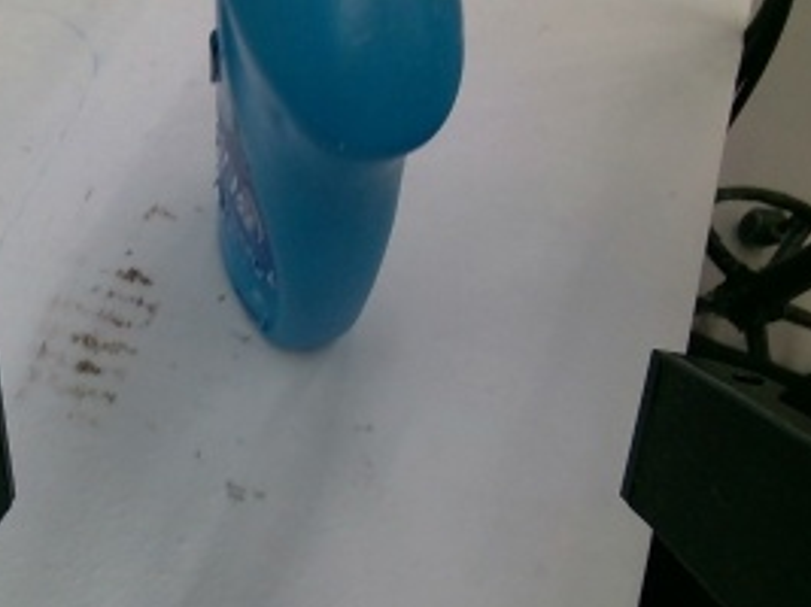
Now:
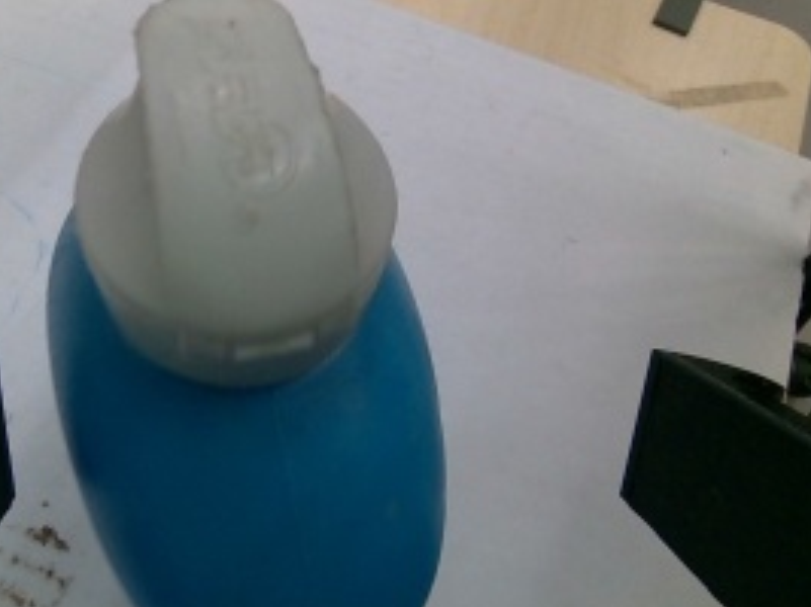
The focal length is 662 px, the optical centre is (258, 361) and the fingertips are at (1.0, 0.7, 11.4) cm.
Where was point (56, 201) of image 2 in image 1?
[107, 22]
